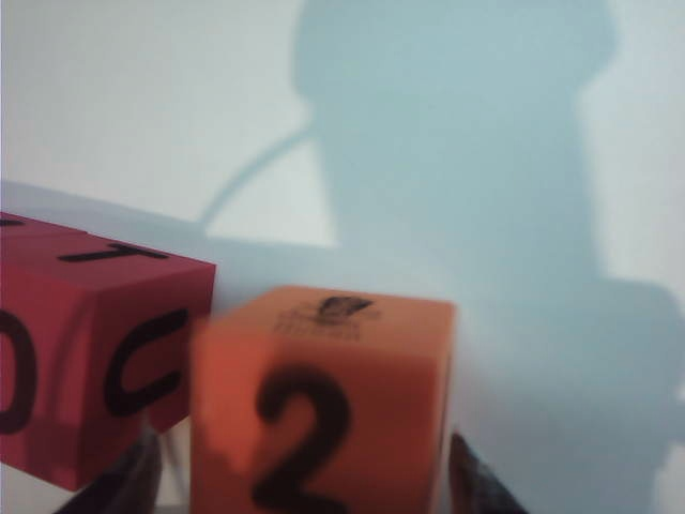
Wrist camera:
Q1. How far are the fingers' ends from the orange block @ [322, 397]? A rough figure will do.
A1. The fingertips are 0.01 metres from the orange block @ [322, 397].

